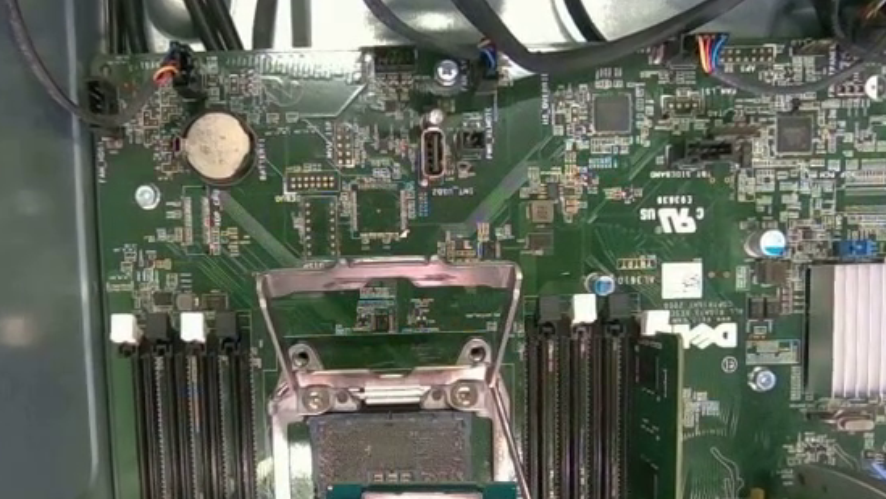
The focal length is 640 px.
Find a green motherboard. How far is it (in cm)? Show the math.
Location: (656, 192)
Edge pixels: (111, 334), (834, 341)
Size in the image = √((834 − 111)² + (341 − 334)²) = 723 px
Real size ≈ 22.4 cm
Depth = focal length × real size ÷ size in the image = 640 × 22.4 ÷ 723 = 19.8 cm
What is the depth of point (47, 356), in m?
0.177
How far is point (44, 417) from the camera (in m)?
0.174
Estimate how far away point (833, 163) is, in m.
0.204
